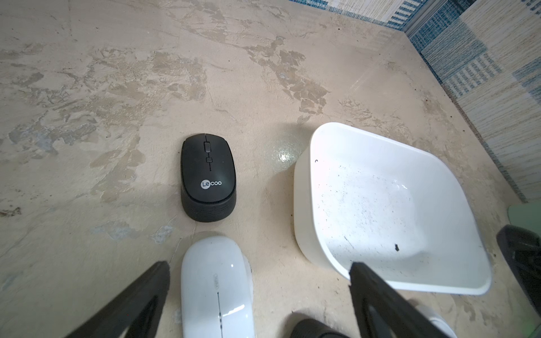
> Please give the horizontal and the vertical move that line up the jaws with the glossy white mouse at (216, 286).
Left 0.038m; down 0.066m.
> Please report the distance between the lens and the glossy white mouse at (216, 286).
Roughly 0.155m.
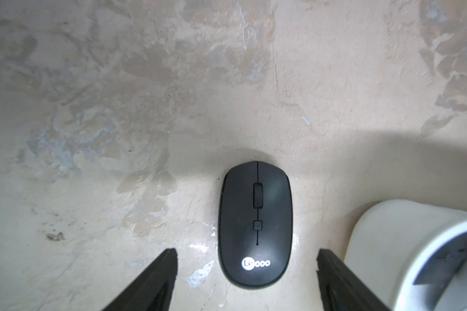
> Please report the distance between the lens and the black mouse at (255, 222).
Roughly 0.127m.
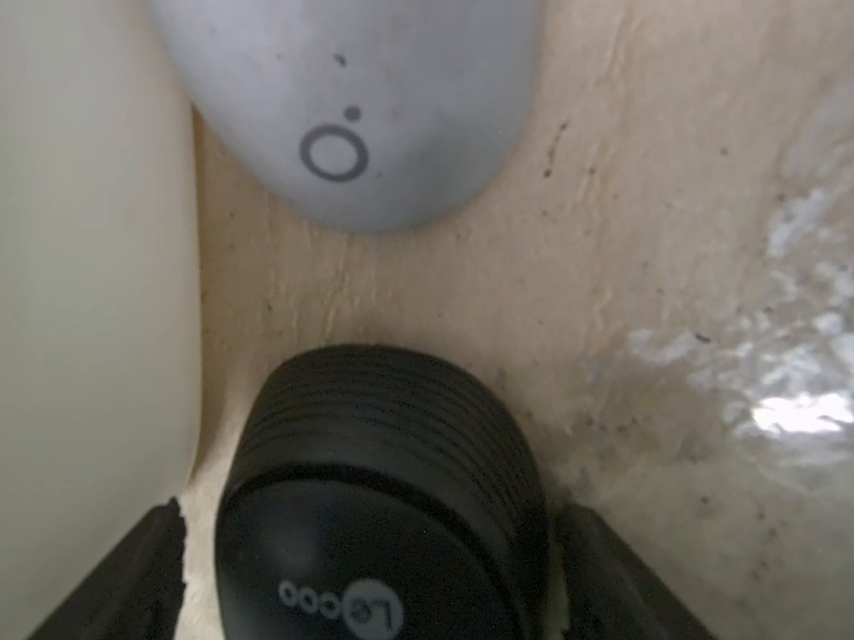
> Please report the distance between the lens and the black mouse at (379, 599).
Roughly 0.085m.
